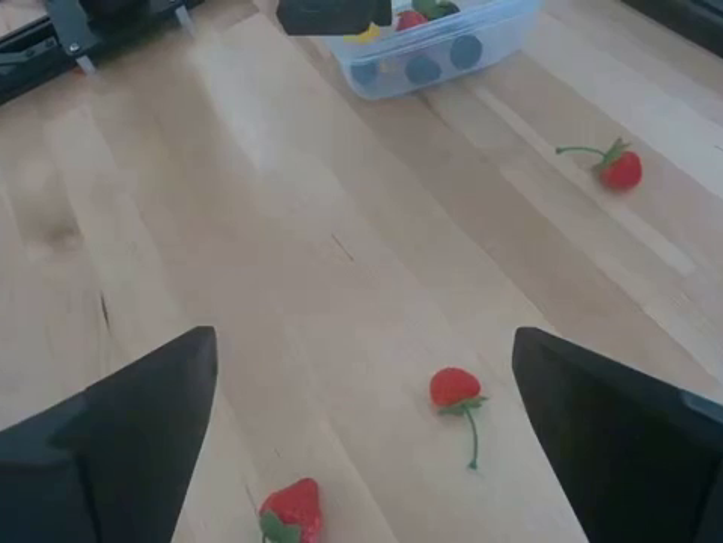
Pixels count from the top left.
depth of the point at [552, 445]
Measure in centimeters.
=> 9.5 cm, roughly.
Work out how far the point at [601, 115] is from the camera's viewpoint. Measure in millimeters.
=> About 364 mm.
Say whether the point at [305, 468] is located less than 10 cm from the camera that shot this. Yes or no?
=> No
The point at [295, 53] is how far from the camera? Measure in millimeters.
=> Its depth is about 439 mm.
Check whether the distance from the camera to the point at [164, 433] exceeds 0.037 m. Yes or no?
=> Yes
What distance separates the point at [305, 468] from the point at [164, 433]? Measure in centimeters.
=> roughly 21.4 cm
